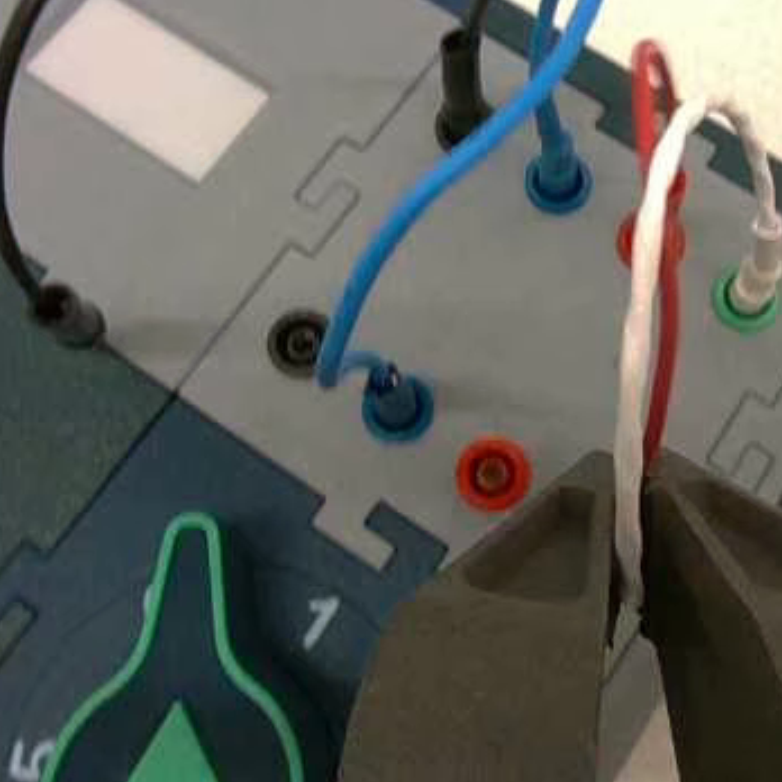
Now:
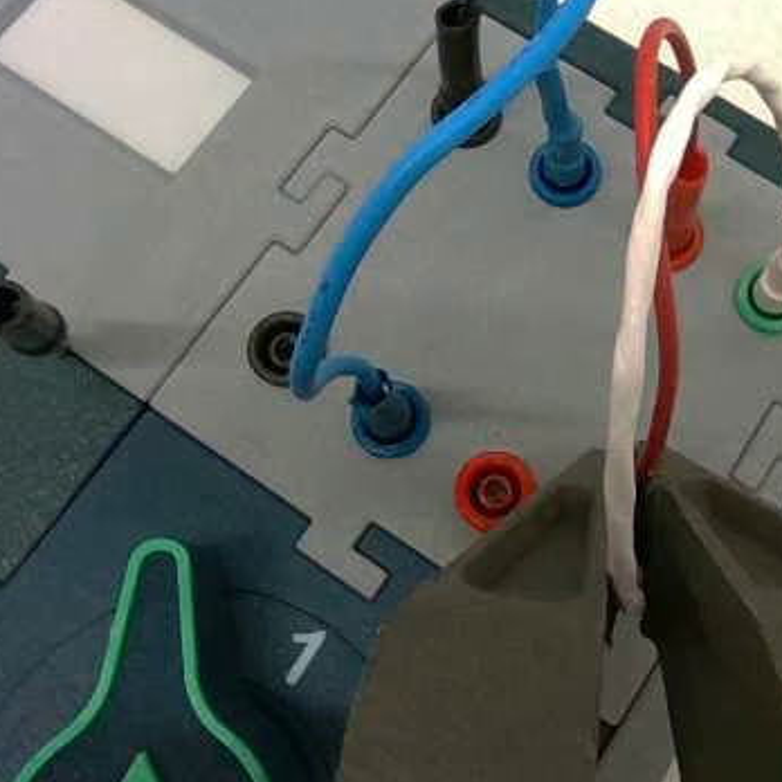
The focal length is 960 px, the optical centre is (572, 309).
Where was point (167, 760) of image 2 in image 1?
[200, 711]
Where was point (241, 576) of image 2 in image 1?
[262, 550]
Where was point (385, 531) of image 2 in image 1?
[392, 509]
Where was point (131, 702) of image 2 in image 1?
[166, 662]
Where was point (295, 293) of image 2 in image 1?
[311, 292]
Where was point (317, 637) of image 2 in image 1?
[331, 604]
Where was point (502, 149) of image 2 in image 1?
[499, 161]
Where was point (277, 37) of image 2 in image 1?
[293, 55]
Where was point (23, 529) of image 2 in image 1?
[64, 506]
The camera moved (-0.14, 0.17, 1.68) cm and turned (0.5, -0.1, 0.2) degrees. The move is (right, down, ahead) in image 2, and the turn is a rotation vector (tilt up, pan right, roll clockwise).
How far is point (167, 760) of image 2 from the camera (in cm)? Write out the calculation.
Match in image 1: (200, 711)
Lens distortion: small
Corrected for the turn = (200, 711) rotated by (-0.5, 0.1, -0.2) degrees = (202, 722)
Parallax in y = 722 - 760 = -38 px
Pixels from centre = 722 - 309 = 413 px
Depth = (focal length · move down - pixels from centre · move ahead) / parallax = (960 · 0.17 - 413 · 1.68) / (-38) = (163.2 - 693.84) / (-38) = -530.64 / (-38) = 14.0 cm
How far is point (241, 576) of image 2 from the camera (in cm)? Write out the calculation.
Match in image 1: (262, 550)
Lens distortion: small
Corrected for the turn = (262, 550) rotated by (-0.5, 0.1, -0.2) degrees = (264, 560)
Parallax in x = 264 - 241 = 23 px
Pixels from centre = 264 - 572 = -308 px
Depth = (focal length · move right - pixels from centre · move ahead) / parallax = (960 · (-0.14) - (-308) · 1.68) / 23 = (-134.4 - (-517.44)) / 23 = 383.04 / 23 = 16.7 cm
